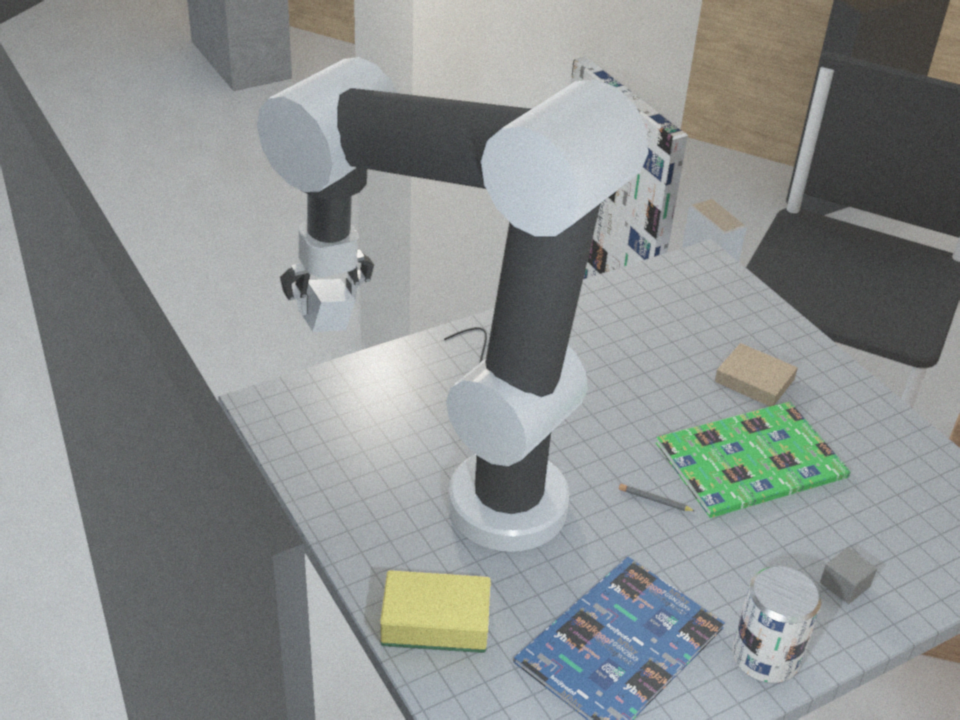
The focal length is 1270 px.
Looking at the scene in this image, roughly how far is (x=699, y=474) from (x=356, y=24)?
1.491 m

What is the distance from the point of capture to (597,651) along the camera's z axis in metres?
1.366

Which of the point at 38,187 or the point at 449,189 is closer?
the point at 38,187

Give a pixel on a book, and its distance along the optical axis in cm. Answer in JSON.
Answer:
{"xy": [751, 459], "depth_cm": 160.0}

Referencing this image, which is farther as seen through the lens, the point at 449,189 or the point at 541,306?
the point at 449,189

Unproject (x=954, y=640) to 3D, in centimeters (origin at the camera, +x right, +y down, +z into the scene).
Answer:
(93.6, 55.3, 251.5)

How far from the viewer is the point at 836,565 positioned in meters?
1.440

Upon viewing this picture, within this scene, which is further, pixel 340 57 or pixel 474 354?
pixel 340 57

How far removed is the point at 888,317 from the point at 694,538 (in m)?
1.328

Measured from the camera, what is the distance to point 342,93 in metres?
1.337

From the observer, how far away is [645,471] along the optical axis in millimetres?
1590

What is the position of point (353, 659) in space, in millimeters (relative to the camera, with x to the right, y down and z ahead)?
(-248, 586, 2496)

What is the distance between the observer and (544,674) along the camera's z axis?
1.340 metres

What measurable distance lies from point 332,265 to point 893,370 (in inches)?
84.92

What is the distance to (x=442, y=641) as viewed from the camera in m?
1.358

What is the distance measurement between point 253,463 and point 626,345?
1.036 m

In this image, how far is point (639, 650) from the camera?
1369 mm

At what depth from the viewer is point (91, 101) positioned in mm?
4093

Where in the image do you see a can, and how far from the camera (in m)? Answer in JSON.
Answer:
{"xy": [776, 624], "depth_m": 1.292}
